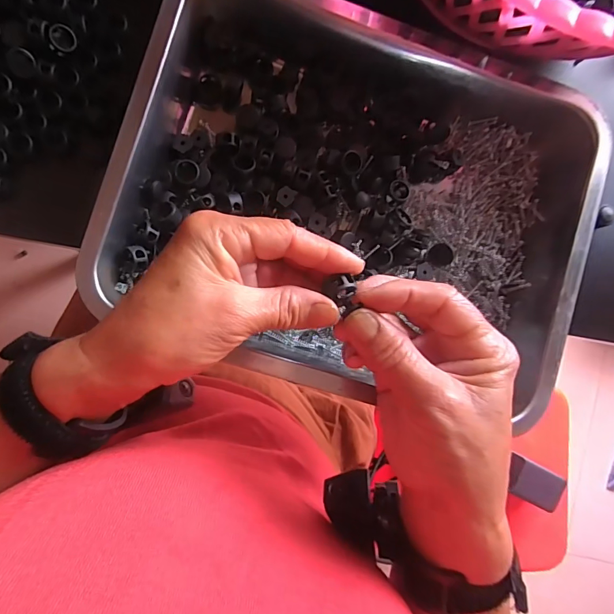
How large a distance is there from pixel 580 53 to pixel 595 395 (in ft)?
4.175

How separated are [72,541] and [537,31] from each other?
35.3 centimetres

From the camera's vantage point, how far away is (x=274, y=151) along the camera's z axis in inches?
10.99

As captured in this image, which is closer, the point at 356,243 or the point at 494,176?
the point at 356,243

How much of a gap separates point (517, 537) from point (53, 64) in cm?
80.8

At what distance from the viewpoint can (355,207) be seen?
293 mm

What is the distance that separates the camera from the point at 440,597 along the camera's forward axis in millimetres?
221

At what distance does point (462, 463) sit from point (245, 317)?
4.55 inches

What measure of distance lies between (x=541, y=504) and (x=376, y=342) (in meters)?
0.557

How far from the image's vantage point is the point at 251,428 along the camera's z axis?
0.984 ft

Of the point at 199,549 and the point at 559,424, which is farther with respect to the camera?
the point at 559,424

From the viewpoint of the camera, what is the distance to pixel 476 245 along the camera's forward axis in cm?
31.5

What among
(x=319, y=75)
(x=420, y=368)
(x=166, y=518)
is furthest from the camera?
(x=319, y=75)

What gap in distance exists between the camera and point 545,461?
2.139ft

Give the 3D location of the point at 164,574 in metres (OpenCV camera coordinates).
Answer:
(-0.056, 0.104, 0.151)

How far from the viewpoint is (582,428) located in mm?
1276

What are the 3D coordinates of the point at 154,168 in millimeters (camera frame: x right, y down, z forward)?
(-102, -92, 252)

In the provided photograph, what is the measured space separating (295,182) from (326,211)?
30 mm

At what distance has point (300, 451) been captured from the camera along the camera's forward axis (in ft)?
1.036

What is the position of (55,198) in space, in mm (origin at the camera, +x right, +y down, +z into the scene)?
(-171, -74, 252)

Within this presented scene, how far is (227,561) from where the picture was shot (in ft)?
0.571

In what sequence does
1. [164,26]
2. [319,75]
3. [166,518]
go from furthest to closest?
1. [319,75]
2. [164,26]
3. [166,518]

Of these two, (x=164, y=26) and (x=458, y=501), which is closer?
(x=458, y=501)
